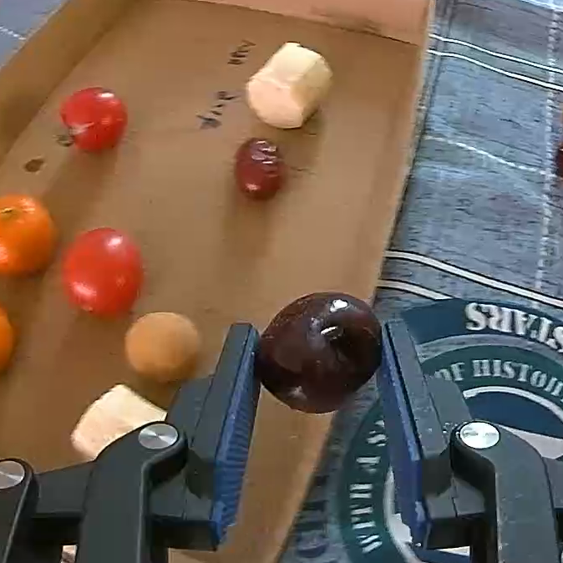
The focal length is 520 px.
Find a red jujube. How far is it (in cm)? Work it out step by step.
Pixel: (259, 168)
Opposite edges: (260, 139), (260, 200)
Size in the image = 200 - 139 = 61 px
Actual size: about 2.8 cm
Depth = focal length * actual size / size in the image = 520 * 2.8 / 61 = 23.9 cm
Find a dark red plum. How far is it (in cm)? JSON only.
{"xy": [319, 352], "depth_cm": 10.5}
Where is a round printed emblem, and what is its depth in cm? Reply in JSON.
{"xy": [509, 410], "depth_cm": 18.1}
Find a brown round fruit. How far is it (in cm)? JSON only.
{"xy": [163, 345], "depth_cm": 17.0}
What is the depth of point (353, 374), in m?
0.108
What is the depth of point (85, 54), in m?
0.285
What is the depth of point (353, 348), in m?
0.107
